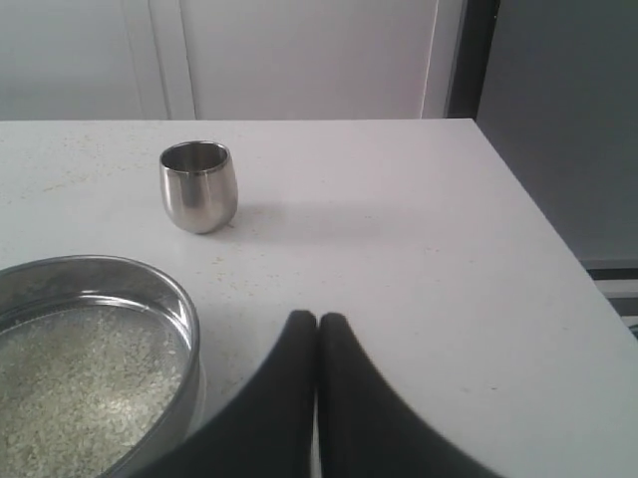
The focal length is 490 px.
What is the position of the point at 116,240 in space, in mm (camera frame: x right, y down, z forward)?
(-208, 19, 509)

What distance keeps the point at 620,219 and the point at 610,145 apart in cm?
21.3

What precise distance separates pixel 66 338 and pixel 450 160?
1.541 ft

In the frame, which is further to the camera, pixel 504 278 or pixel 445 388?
pixel 504 278

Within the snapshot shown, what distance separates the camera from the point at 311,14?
86.2 centimetres

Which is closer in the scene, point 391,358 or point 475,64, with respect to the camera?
point 391,358

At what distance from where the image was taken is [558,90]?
3.158ft

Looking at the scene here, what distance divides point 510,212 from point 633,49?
61.9 cm

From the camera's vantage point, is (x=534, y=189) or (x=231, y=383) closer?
(x=231, y=383)

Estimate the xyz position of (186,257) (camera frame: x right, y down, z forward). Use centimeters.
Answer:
(-12.9, 3.5, 48.4)

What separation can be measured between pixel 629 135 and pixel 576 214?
206 millimetres

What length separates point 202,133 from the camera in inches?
28.11

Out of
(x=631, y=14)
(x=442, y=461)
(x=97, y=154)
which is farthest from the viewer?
(x=631, y=14)

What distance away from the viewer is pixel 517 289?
43.5 centimetres

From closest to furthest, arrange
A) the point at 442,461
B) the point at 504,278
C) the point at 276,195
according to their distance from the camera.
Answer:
the point at 442,461, the point at 504,278, the point at 276,195

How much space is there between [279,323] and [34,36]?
0.779m

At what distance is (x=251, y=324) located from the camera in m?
0.410

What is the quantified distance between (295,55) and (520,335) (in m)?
0.673

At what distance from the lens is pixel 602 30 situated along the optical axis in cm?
89.4

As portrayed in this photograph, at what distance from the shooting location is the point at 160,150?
2.202 feet

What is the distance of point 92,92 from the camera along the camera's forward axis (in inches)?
37.11

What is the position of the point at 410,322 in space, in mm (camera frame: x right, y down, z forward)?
(76, 83, 408)

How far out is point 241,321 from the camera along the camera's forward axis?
0.413 m
